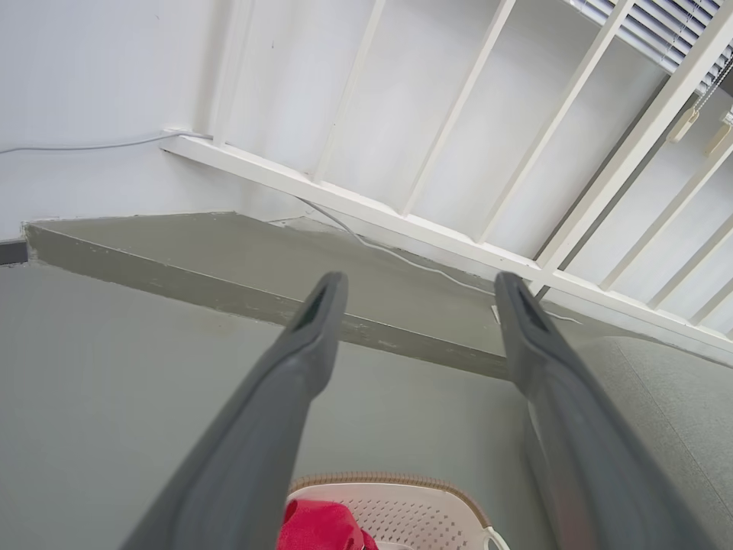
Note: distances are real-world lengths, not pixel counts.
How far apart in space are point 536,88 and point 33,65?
94.8 centimetres

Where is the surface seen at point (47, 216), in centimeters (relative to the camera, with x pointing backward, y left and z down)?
(-66.4, 53.6, -9.9)

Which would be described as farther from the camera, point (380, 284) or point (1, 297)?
point (380, 284)

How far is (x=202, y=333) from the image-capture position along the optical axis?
70.4 centimetres

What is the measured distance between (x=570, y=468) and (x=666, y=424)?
577mm

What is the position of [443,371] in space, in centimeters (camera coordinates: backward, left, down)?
(-84.5, -17.7, 22.0)

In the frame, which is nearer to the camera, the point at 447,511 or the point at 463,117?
the point at 447,511

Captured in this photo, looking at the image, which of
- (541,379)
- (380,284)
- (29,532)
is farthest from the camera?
(380,284)

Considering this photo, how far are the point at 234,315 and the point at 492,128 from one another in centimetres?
75.6

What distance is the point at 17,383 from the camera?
536 millimetres

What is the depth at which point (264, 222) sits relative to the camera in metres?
0.930

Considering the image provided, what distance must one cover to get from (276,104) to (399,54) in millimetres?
301

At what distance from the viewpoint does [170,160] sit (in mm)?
731

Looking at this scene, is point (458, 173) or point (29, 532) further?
point (458, 173)

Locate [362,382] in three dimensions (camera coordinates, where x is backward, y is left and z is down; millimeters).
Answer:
(-742, 7, 209)

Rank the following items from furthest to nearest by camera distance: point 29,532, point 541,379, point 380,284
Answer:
1. point 380,284
2. point 29,532
3. point 541,379

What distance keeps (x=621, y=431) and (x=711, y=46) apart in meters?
0.911

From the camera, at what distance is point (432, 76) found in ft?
2.802

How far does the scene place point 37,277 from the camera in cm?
67.0

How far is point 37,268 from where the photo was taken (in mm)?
683

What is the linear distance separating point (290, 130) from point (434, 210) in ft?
1.450

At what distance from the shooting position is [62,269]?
0.699 m

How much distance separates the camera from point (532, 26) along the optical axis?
2.555 feet
